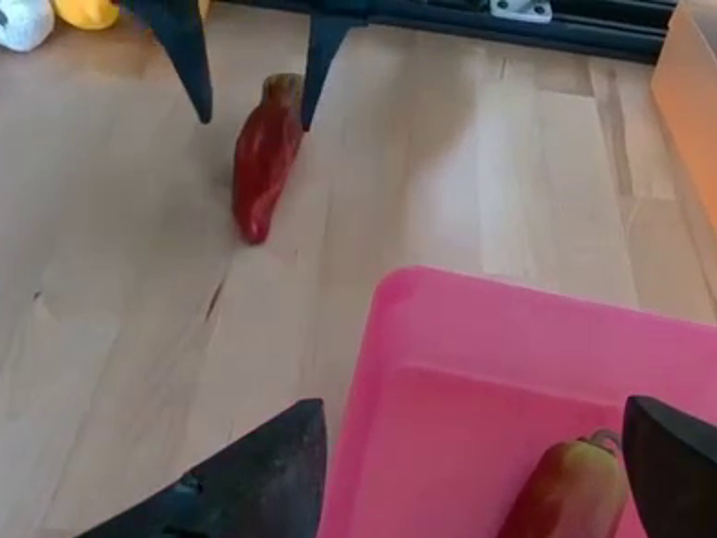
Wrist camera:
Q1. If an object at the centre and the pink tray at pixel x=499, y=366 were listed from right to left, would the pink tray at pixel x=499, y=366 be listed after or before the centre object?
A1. Before.

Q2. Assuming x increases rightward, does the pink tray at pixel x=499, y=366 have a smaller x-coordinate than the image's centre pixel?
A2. No.

